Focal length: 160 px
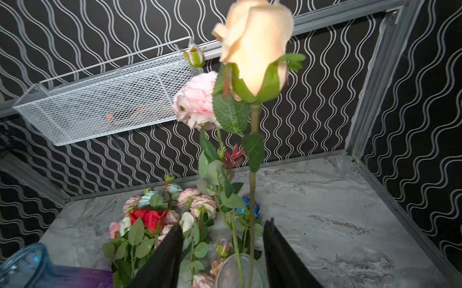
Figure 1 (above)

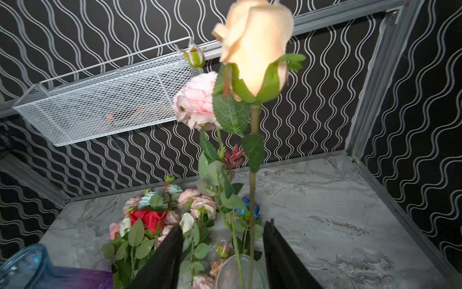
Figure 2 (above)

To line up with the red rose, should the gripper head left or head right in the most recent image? Left
